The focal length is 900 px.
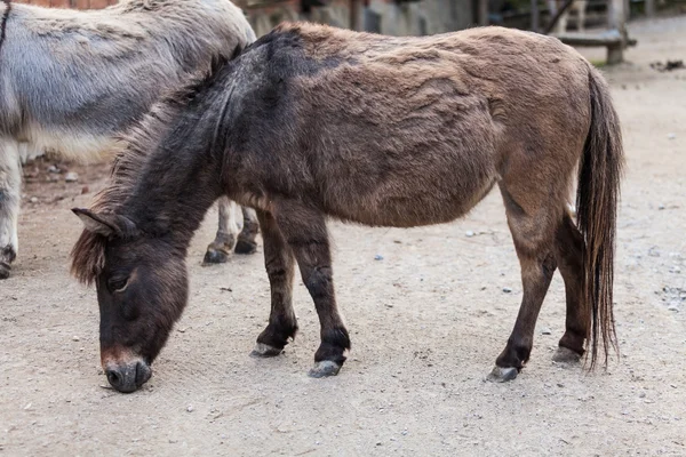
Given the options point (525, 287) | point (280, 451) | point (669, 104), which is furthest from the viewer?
point (669, 104)

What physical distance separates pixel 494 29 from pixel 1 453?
2.86 metres

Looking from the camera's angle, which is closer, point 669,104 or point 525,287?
point 525,287

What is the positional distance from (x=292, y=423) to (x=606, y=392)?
144 centimetres

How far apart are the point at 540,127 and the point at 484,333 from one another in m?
1.29

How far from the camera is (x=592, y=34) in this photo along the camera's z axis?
13.8 metres

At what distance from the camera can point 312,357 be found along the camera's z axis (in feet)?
14.7

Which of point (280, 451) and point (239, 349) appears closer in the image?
point (280, 451)

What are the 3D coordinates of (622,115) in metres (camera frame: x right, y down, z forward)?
(3.22, -1.30, 10.39)

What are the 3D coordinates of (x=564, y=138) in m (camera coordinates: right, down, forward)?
(0.99, -0.40, 4.05)

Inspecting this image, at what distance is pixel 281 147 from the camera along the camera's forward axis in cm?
404

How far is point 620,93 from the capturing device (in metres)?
11.9

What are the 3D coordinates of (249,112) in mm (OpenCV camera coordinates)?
(-425, -529, 4109)

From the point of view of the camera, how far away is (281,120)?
13.3 feet

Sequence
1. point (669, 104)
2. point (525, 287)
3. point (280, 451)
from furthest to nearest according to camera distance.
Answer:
point (669, 104) > point (525, 287) > point (280, 451)

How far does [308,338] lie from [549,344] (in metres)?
1.25

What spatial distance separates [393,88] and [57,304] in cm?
247

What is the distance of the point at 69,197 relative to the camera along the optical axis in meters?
7.64

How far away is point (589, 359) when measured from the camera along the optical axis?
4.45 m

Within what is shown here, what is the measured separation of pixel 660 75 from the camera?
1302 cm

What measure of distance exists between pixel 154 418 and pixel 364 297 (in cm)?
188

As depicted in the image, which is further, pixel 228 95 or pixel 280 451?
pixel 228 95

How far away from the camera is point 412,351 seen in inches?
180
